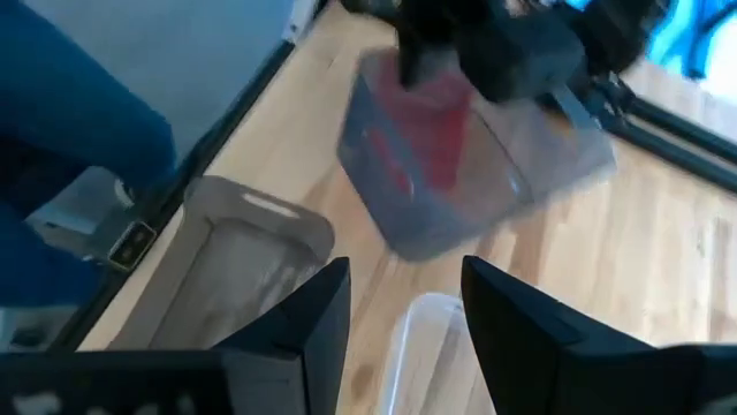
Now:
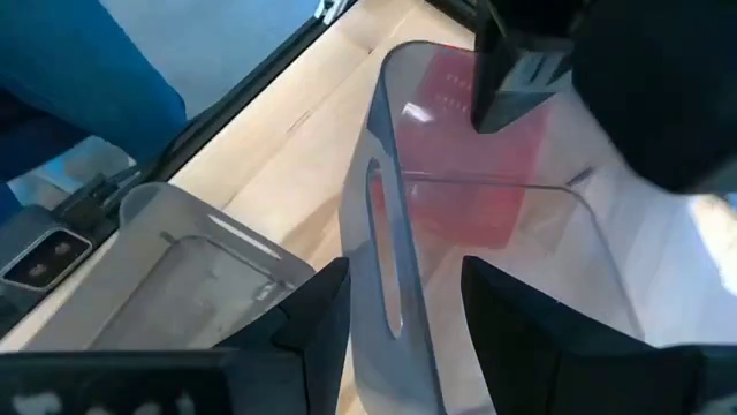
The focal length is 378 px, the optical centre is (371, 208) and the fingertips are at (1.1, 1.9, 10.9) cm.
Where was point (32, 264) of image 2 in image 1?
[124, 248]
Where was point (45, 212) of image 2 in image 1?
[122, 211]
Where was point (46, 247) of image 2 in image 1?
[132, 235]
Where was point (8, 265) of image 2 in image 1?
[112, 249]
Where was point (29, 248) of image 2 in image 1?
[122, 236]
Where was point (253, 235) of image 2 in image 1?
[278, 202]
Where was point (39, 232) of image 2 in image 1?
[125, 225]
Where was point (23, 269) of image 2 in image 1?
[120, 252]
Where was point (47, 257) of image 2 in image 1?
[132, 243]
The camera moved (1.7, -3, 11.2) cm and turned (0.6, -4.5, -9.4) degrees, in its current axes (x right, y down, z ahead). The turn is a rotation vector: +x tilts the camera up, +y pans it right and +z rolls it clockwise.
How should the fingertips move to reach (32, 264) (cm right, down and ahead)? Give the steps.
Same point in image 1: (124, 248)
Lens distortion: small
Without the rotation = (124, 248) rotated by (-0.6, 4.5, 9.4) degrees = (161, 213)
Disparity in x = 161 − 32 = 129 px
Pixels from centre = 161 − 371 = -210 px
Depth = (focal length × move right − pixels from centre × move ahead) ÷ disparity = (378 × 1.7 − (-210) × 11.2) ÷ 129 = (642.6 − (-2352)) ÷ 129 = 2994.6 ÷ 129 = 23.2 cm
Right of the camera ≈ -21.1 cm
Down from the camera ≈ 3.5 cm
From the fingertips = (right, down, depth) − fingertips = (-21.1, 3.5, 23.2) − (1.1, 1.9, 10.9) = (-22.2, 1.6, 12.3) cm
Between the fingers? no
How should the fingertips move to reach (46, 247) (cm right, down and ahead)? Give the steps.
Same point in image 1: (132, 235)
Lens distortion: small
Without the rotation = (132, 235) rotated by (-0.6, 4.5, 9.4) degrees = (170, 202)
Disparity in x = 170 − 46 = 124 px
Pixels from centre = 170 − 371 = -201 px
Depth = (focal length × move right − pixels from centre × move ahead) ÷ disparity = (378 × 1.7 − (-201) × 11.2) ÷ 124 = (642.6 − (-2251.2)) ÷ 124 = 2893.8 ÷ 124 = 23.3 cm
Right of the camera ≈ -20.4 cm
Down from the camera ≈ 2.4 cm
From the fingertips = (right, down, depth) − fingertips = (-20.4, 2.4, 23.3) − (1.1, 1.9, 10.9) = (-21.5, 0.5, 12.4) cm
Between the fingers? no
